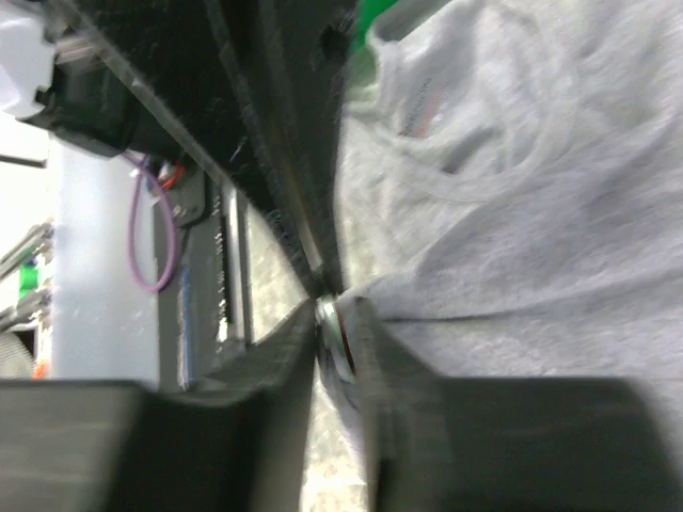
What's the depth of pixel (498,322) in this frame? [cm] Around 21.1 centimetres.
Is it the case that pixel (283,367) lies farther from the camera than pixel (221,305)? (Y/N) N.
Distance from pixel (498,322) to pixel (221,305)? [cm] Around 26.3 centimetres.
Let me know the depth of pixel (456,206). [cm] Around 24.0 centimetres.
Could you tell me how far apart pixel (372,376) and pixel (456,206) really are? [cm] Around 17.7 centimetres.
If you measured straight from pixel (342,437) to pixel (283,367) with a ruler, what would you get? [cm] Around 22.5 centimetres.
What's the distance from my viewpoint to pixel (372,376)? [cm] Around 8.0 centimetres.
